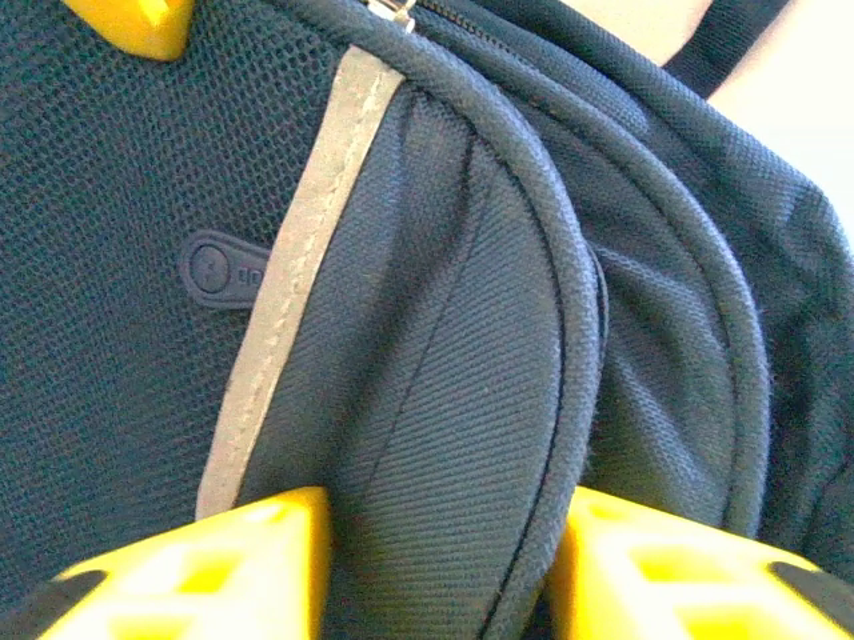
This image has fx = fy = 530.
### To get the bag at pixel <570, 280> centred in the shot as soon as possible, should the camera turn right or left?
right

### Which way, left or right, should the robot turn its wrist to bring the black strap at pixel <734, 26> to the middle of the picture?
right

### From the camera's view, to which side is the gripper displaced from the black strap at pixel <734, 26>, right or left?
left

